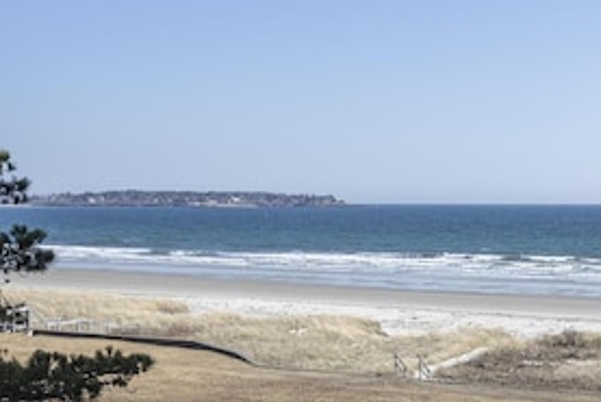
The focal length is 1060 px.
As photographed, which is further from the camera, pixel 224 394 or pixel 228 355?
pixel 228 355

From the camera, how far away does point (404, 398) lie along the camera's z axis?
36.7 m

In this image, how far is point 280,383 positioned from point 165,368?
559cm

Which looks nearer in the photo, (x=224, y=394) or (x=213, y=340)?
(x=224, y=394)

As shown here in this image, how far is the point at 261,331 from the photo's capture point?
2213 inches

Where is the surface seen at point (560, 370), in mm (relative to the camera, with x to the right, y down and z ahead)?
(11314, 7358, 45618)

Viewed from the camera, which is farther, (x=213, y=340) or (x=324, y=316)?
(x=324, y=316)

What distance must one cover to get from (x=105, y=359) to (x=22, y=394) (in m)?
1.00

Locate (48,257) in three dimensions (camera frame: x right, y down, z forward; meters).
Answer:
(-3.12, 0.71, 13.28)

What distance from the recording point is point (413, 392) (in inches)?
1494

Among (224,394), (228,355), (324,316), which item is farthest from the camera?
(324,316)

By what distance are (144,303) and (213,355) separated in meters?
25.1

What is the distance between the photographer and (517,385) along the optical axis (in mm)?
42061

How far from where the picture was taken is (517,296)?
78806 mm

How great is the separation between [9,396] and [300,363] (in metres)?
35.5

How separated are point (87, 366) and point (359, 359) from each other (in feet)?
121

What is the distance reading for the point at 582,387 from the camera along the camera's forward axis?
137 ft

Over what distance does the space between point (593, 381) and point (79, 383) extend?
112 feet

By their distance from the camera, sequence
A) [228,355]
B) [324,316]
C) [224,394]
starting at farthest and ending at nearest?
1. [324,316]
2. [228,355]
3. [224,394]

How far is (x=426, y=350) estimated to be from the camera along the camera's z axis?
5130 cm

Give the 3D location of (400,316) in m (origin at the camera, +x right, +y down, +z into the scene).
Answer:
(6.33, 7.29, 66.88)

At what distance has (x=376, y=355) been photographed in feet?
164

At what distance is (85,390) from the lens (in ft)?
41.3
